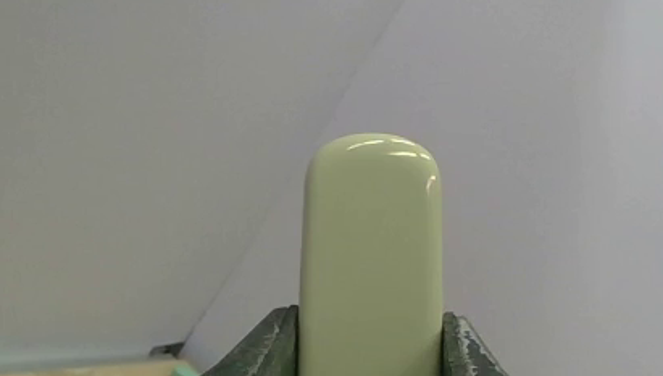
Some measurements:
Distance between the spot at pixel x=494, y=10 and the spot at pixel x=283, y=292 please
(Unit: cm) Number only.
48.6
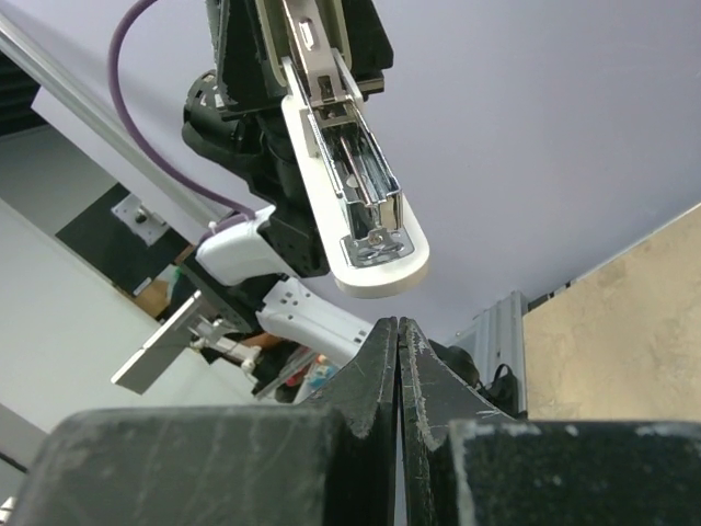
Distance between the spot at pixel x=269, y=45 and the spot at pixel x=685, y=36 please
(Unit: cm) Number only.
57.5
